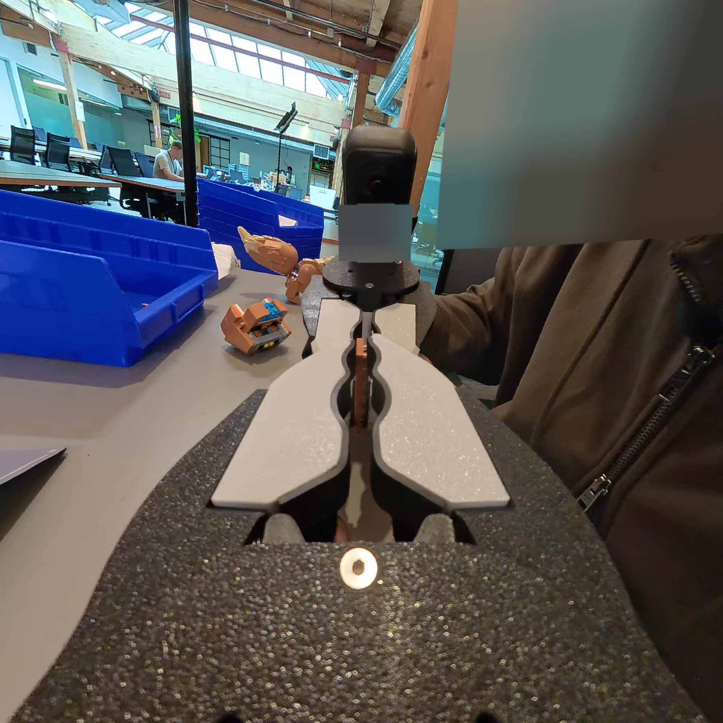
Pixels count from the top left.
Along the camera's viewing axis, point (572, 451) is 21.9 cm out.
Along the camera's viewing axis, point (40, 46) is 494.1 cm out.
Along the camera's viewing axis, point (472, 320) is 37.9 cm out.
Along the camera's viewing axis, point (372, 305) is 21.8 cm out.
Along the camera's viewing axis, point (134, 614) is 4.8 cm out.
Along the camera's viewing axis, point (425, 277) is 496.9 cm out.
